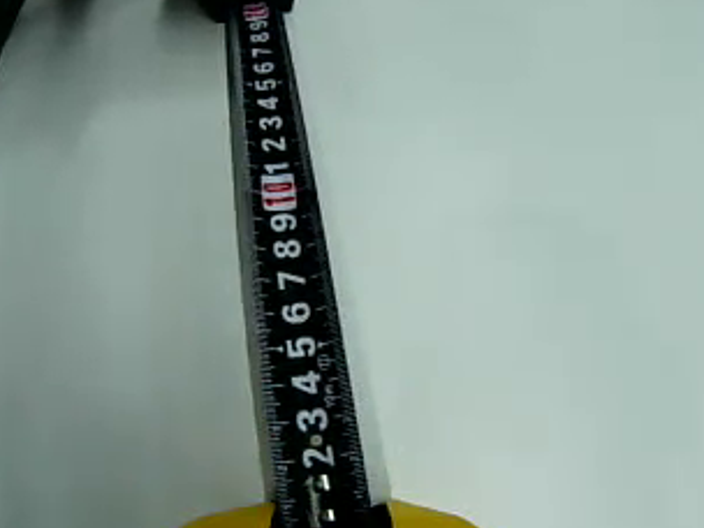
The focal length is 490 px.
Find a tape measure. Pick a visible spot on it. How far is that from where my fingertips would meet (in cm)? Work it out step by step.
Where the fingertips would meet: at (345, 483), depth ≈ 12.5 cm
Tape measure: at (297, 357), depth ≈ 12.4 cm
Ahead = object depth - fingertip depth = 12.4 - 12.5 = -0.1 cm
Right of the fingertips ≈ -1.3 cm
Down from the fingertips ≈ -3.7 cm
Total distance = √(ahead² + right² + down²) = √((-0.1)² + (-1.3)² + (-3.7)²) = 3.9 cm
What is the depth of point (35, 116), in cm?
18.8
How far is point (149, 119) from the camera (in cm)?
18.1
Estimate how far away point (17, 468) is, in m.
0.130
